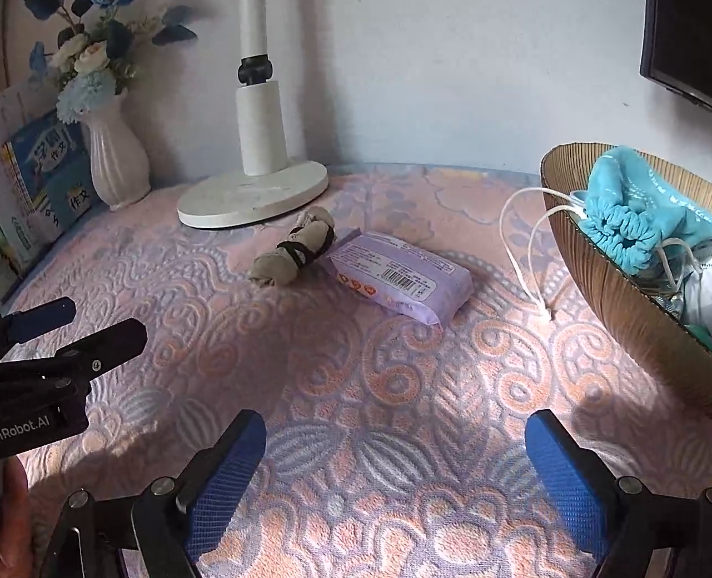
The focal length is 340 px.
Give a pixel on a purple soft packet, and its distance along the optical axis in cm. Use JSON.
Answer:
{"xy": [401, 278], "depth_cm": 18.3}

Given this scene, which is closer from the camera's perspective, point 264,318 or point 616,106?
point 264,318

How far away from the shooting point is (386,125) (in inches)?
14.46

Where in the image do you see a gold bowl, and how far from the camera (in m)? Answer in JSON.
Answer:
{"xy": [601, 281], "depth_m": 0.113}

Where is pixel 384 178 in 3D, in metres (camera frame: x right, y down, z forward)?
(0.027, -0.113, 0.336)

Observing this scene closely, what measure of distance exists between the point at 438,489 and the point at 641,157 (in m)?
0.224

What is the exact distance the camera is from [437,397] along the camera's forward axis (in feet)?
0.493

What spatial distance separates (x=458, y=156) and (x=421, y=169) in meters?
0.060

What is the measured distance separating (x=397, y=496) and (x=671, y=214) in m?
0.163

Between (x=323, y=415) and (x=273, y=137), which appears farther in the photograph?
(x=273, y=137)

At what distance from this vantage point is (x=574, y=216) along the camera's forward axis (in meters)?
0.125

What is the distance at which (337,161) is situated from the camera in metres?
0.410

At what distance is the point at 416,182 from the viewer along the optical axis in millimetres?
321

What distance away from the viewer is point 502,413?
0.138 m

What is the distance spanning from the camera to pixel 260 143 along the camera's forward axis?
329 millimetres

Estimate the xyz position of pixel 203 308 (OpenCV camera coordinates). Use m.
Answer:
(-0.103, 0.012, 0.214)

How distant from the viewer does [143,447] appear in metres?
0.141

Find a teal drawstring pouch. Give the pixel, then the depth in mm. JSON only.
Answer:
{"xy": [640, 220], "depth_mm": 91}
